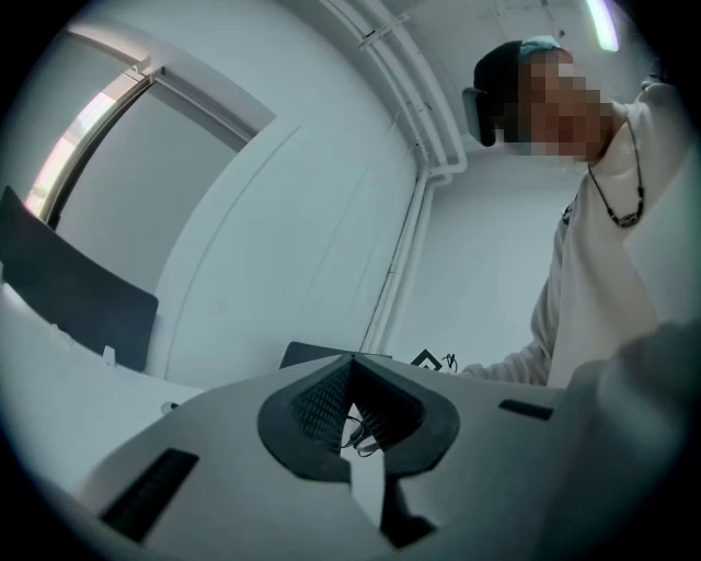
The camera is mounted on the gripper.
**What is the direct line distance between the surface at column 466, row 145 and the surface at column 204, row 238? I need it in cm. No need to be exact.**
262

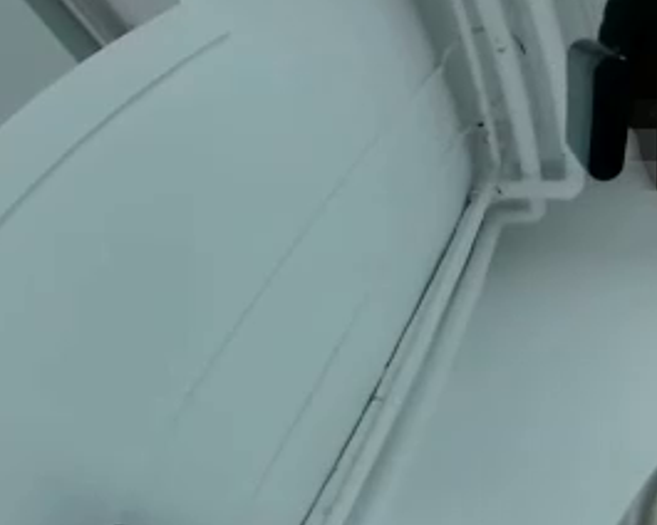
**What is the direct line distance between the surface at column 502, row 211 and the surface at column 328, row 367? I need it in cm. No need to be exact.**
134

